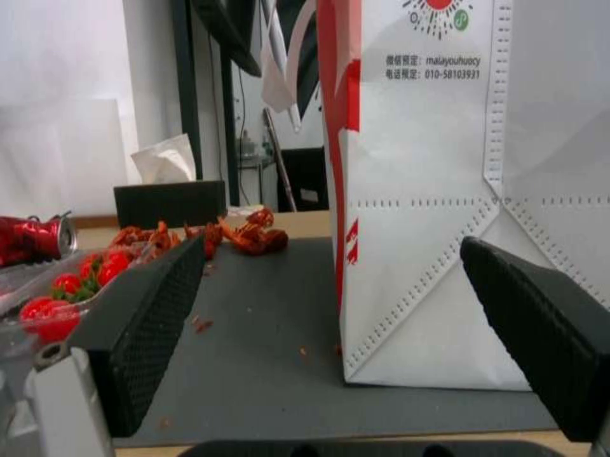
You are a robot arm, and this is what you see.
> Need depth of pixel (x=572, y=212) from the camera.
Pixel (x=572, y=212) sits about 0.192 m away.
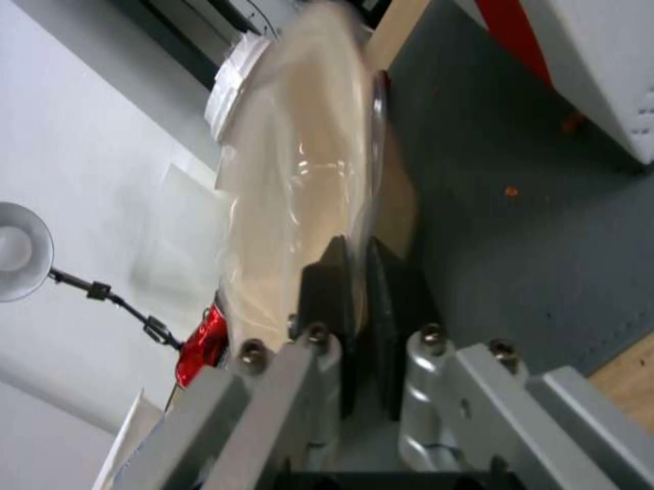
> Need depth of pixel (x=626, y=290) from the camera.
Pixel (x=626, y=290) sits about 0.111 m away.
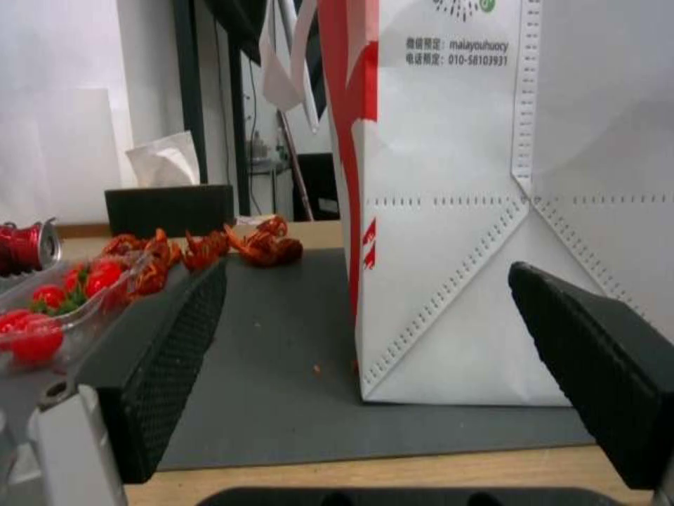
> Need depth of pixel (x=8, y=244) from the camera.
Pixel (x=8, y=244) sits about 0.482 m away.
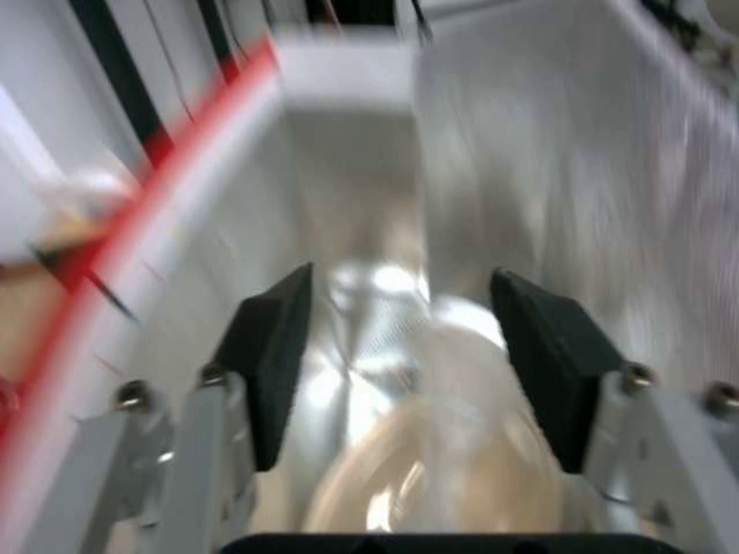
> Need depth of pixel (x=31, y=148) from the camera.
Pixel (x=31, y=148) sits about 0.603 m away.
